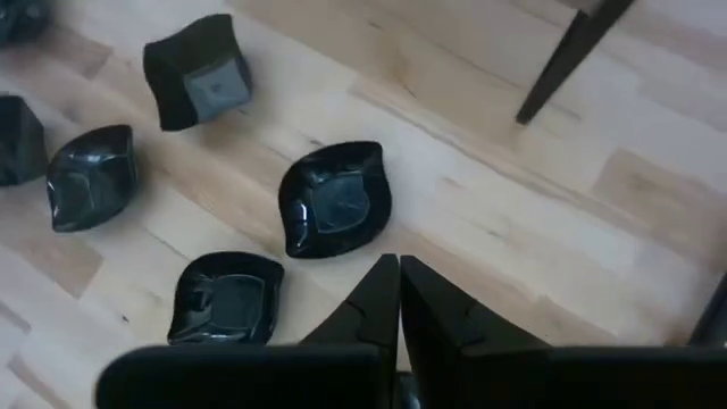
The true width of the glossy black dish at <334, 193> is 91 millimetres.
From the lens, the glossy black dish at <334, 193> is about 290 millimetres away.
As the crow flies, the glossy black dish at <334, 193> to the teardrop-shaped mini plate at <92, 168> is 221 millimetres.
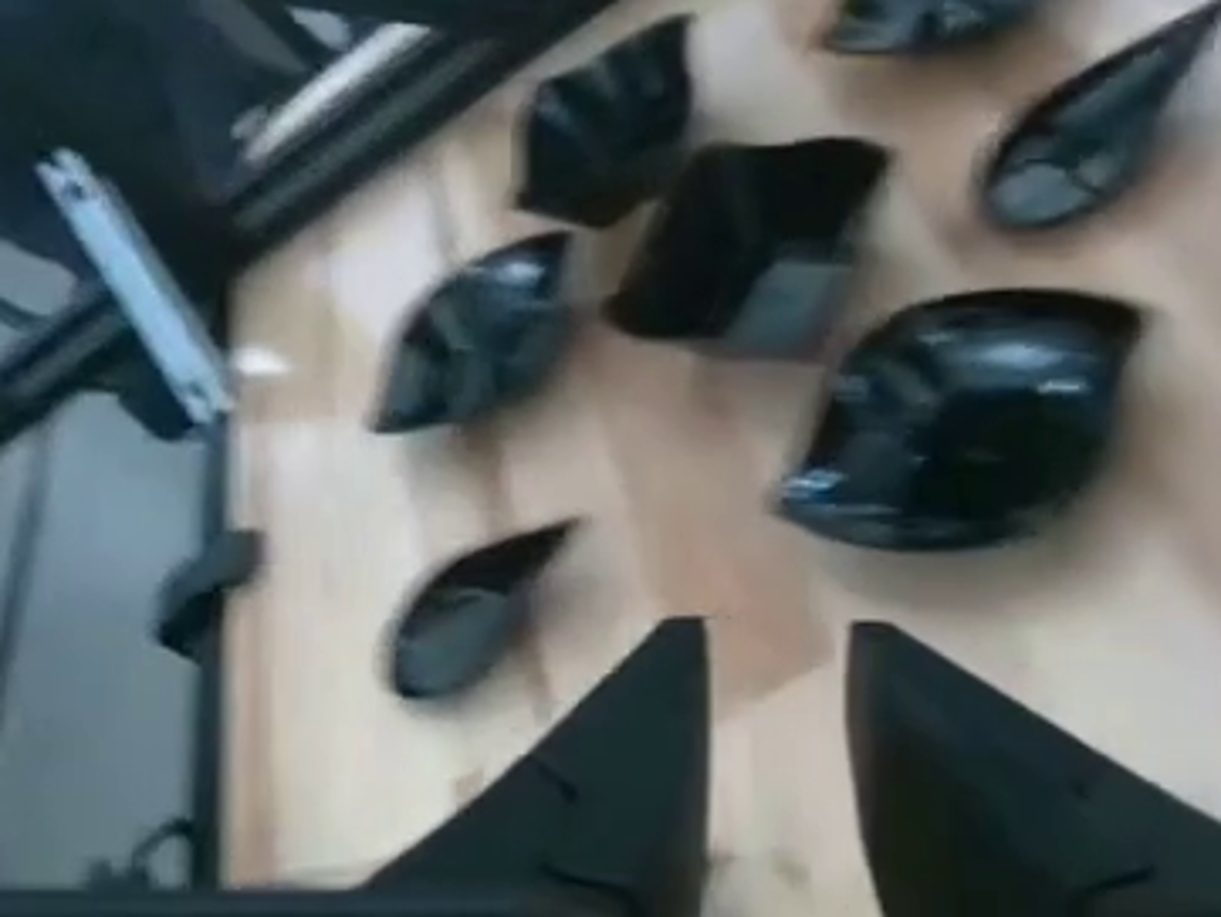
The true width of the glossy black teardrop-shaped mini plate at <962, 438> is 80 millimetres.
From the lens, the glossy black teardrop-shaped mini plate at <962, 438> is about 290 millimetres away.
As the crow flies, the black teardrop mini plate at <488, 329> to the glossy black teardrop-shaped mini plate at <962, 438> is 215 millimetres.
